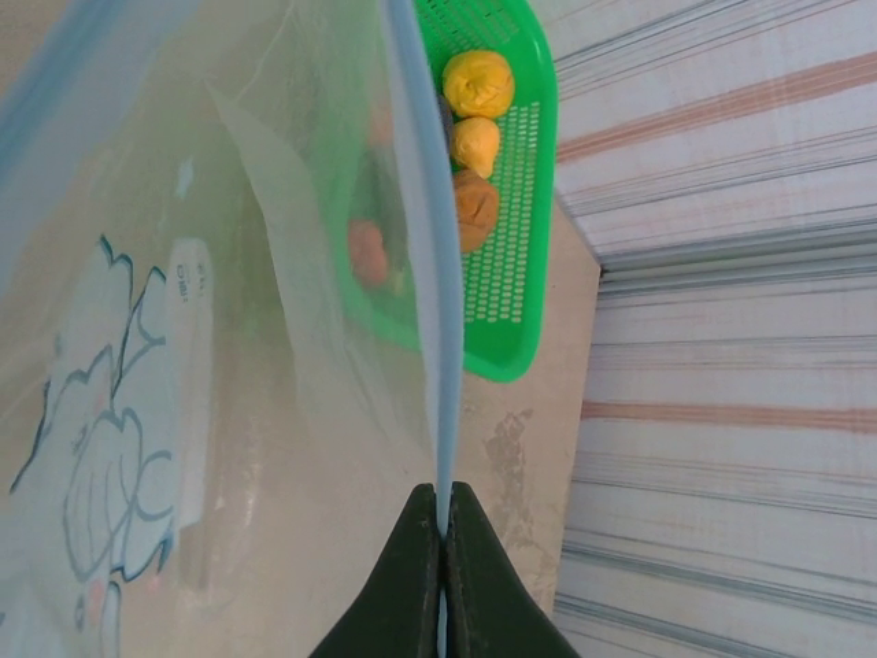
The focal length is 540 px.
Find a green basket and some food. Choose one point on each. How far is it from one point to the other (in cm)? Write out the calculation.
Green basket: at (503, 274), depth ≈ 52.9 cm
Food: at (476, 136), depth ≈ 53.3 cm
Gap across the image ≈ 14.1 cm
Depth gap = 53.3 − 52.9 = 0.4 cm
Straight-line distance = √(gap across the image² + depth gap²) = √(14.1² + 0.4²) = 14.1 cm
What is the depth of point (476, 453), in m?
0.58
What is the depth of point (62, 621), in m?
0.27
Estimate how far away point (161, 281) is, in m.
0.32
